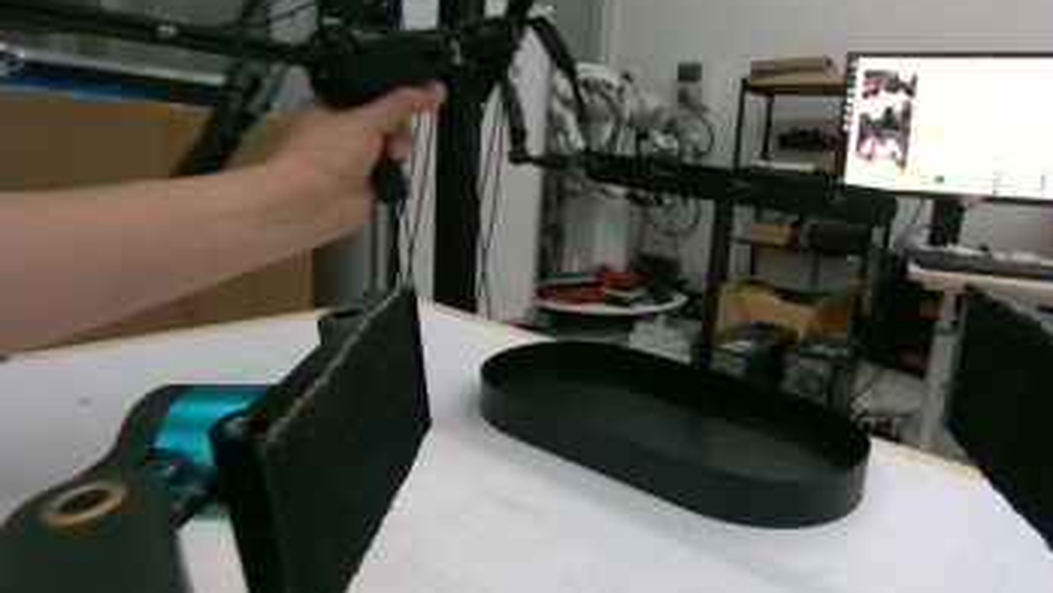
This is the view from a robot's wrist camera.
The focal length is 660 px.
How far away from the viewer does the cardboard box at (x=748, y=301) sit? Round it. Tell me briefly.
That's 276cm.
